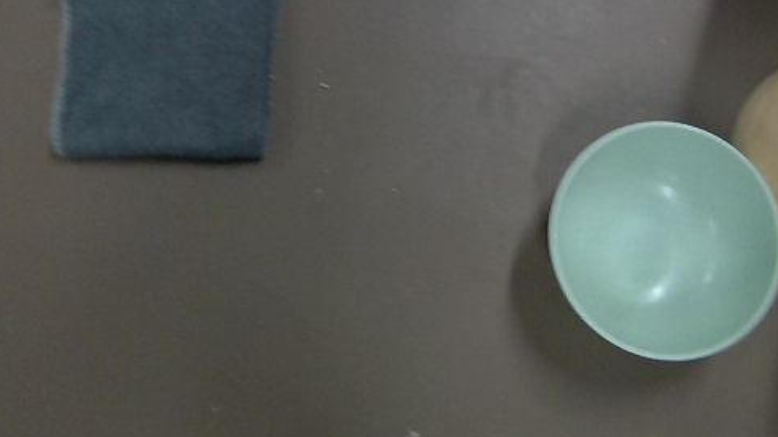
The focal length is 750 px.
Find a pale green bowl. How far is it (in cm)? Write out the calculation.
Position in the image: (667, 224)
Opposite edges: (666, 123), (666, 358)
Span in the image = 358 - 123 = 235 px
True span ~ 13.3 cm
Depth = focal length * true span / span in the image = 750 * 13.3 / 235 = 42.4 cm
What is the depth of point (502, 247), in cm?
46.0
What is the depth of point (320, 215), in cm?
45.3
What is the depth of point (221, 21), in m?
0.460
